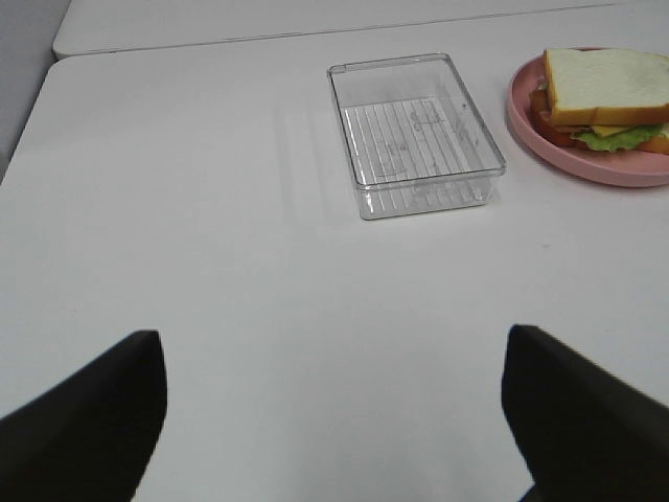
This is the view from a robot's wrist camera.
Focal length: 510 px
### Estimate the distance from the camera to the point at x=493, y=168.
44.5 centimeters.

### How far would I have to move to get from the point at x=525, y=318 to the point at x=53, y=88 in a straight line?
58.4 centimeters.

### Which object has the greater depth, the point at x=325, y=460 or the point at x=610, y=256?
The point at x=610, y=256.

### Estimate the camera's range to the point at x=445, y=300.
41.6 centimeters.

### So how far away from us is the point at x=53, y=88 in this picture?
62.6 centimeters.

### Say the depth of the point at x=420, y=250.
45.1 centimeters.

